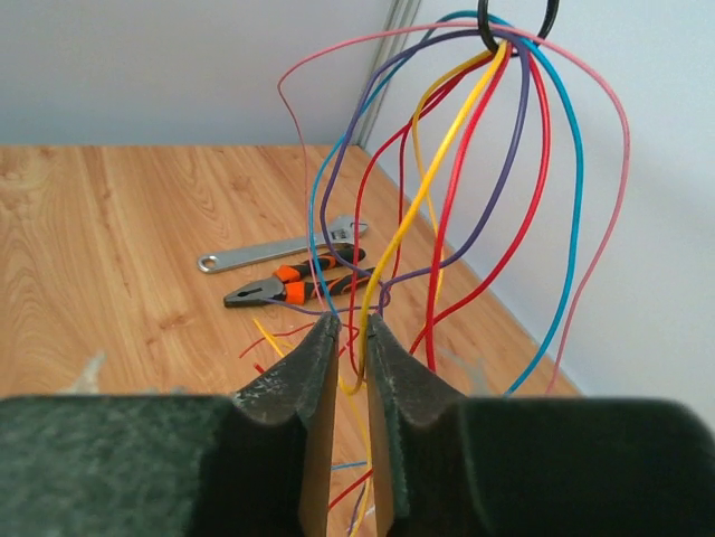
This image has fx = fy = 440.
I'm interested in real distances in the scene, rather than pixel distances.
Prompt: How much distance lies between the spot at pixel x=316, y=291 and the spot at pixel x=359, y=415, point to point? No need to be exact. Reply in plain English.
Response: About 6 inches.

Prompt: distance from camera to the spot at pixel x=705, y=124? No need to be exact. Reply in plain English.
Response: Around 17 inches.

Prompt: Tell me if the spot at pixel x=464, y=182 is nearer to the camera than 40 inches. Answer yes or no.
Response: Yes

Prompt: Which is the more distant of the spot at pixel x=359, y=415 and the spot at pixel x=275, y=126? Reply in plain English.
Response: The more distant is the spot at pixel x=275, y=126.

Prompt: The spot at pixel x=184, y=52 and the spot at pixel x=705, y=124: distance? No need to be exact. Reply in plain English.
Response: Around 25 inches, point to point.

Prompt: Guess how far the spot at pixel x=116, y=105 is from the lens. No need to be exact. Reply in plain English.
Response: Close to 24 inches.

